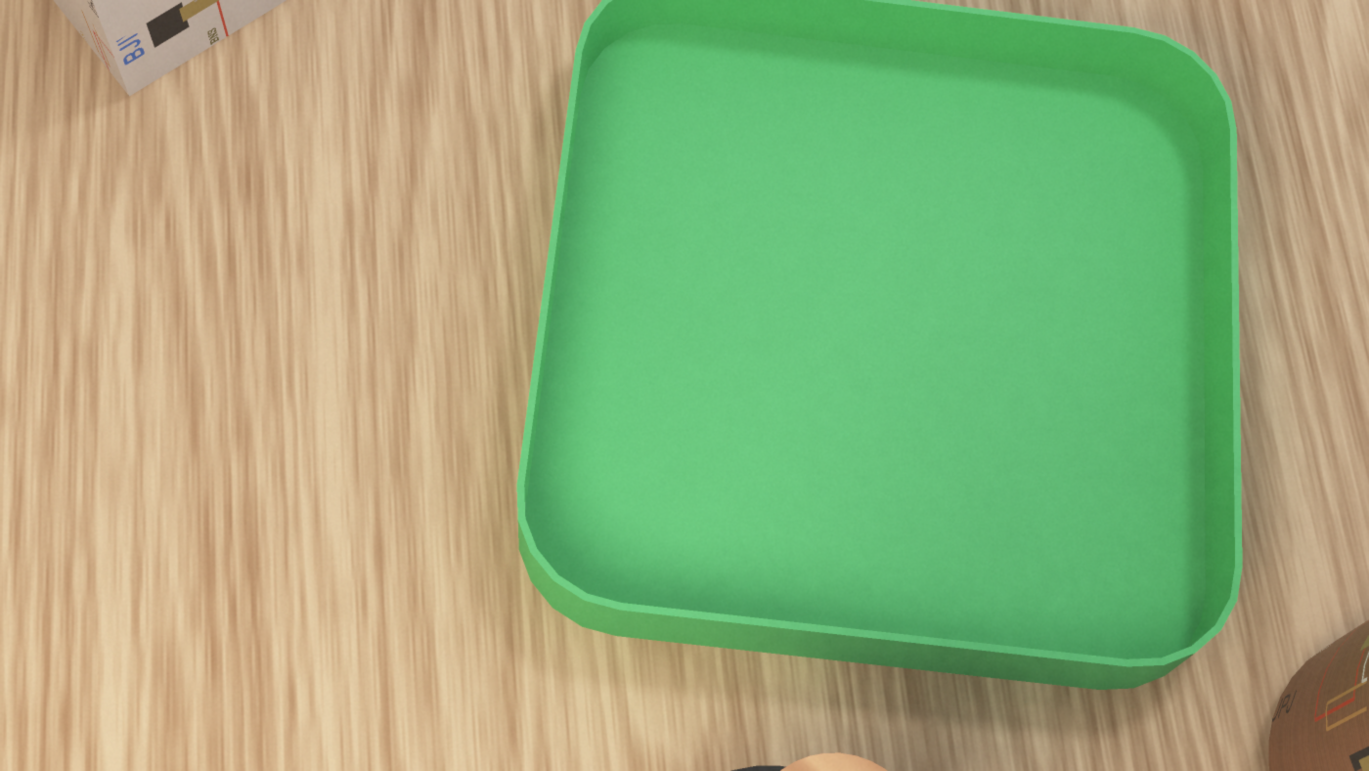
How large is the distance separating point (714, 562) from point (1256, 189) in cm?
22.2

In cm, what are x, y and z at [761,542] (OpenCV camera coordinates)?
(2.3, 4.7, 57.2)

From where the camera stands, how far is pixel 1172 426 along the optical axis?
23.42 inches

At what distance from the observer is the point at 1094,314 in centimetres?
60.7

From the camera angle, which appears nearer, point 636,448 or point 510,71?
point 636,448

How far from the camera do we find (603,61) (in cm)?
62.8

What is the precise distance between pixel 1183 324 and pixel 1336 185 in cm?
7.8

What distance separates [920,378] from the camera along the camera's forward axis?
0.59m

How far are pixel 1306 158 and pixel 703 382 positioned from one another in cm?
21.8

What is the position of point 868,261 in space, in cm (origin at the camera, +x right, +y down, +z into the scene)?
(5.8, -3.9, 60.8)

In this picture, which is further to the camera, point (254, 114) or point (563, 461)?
point (254, 114)

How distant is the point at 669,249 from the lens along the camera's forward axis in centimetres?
60.5

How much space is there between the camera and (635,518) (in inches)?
22.51

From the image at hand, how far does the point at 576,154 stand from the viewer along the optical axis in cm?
61.5

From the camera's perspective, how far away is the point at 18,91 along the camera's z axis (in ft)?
2.01

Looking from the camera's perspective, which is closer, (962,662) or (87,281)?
(962,662)

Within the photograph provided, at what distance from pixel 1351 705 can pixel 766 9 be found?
28.0 centimetres
